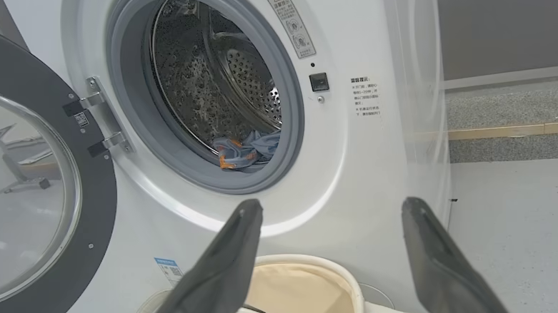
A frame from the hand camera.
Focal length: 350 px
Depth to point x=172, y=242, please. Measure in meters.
0.766 m.
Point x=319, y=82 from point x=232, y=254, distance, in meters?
0.383 m.
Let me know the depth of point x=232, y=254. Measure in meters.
0.087 m.
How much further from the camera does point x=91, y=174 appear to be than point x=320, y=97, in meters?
0.178 m.
